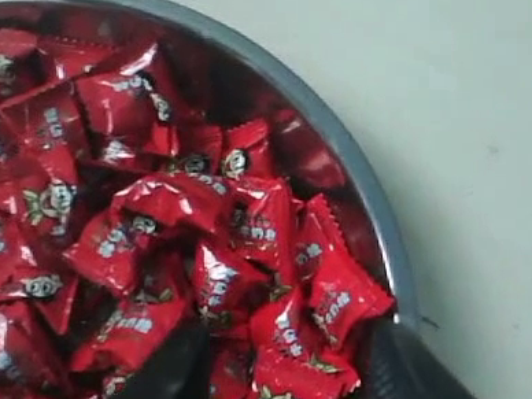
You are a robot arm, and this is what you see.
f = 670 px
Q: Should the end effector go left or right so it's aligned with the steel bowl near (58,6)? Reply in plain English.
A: My answer: left.
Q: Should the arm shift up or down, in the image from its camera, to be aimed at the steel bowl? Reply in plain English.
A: The answer is up.
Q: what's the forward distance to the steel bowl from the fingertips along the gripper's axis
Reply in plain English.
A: Approx. 128 mm.
